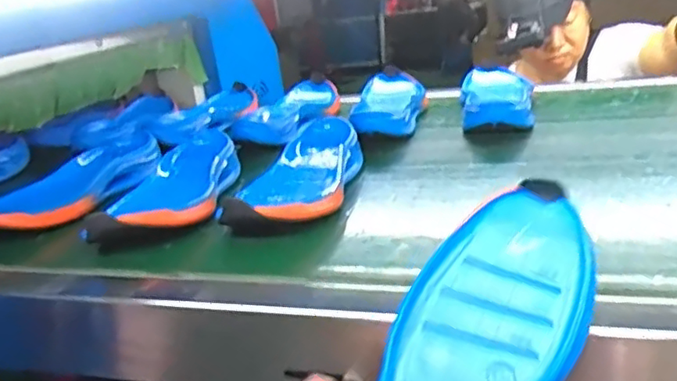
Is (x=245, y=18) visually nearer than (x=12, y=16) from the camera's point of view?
No

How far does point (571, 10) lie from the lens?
120.7 cm

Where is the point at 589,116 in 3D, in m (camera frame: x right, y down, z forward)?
(0.324, -0.094, 0.808)

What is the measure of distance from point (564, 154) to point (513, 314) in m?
0.360

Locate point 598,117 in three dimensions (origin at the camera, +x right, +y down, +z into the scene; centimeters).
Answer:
(32.7, -9.0, 79.0)

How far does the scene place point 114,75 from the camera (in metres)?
0.940

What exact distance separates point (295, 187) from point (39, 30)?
396 mm

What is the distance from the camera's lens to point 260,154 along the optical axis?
2.685 feet

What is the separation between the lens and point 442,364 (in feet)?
1.193

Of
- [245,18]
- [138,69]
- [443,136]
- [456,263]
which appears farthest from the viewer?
[245,18]

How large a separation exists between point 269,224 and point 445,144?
30.5cm

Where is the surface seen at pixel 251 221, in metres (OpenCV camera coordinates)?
(-0.078, 0.028, 0.559)

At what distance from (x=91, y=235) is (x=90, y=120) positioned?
1.564 ft

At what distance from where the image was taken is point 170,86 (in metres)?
1.169

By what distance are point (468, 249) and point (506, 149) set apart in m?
0.392

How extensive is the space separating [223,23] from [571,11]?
65.7 cm

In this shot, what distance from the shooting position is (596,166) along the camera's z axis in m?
0.630

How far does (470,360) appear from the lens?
1.183 feet

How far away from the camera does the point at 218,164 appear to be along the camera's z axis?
684 mm

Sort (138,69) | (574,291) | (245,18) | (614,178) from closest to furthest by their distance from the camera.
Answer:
(574,291)
(614,178)
(138,69)
(245,18)

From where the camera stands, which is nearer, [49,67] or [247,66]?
[49,67]

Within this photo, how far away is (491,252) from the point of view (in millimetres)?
384

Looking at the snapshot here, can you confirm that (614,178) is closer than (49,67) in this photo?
Yes
